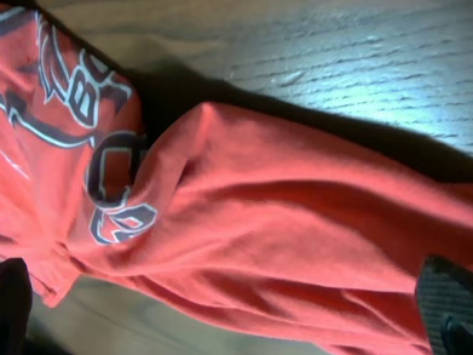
What distance along the pointing axis separates the jaws from the red cloth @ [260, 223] in m? Roughly is fine. Tell me briefly.
That'd be 0.08 m.
How far should the hand move laterally to line up with the red cloth in m? Roughly is fine. Tell me briefly.
Best guess: 0.02 m right.
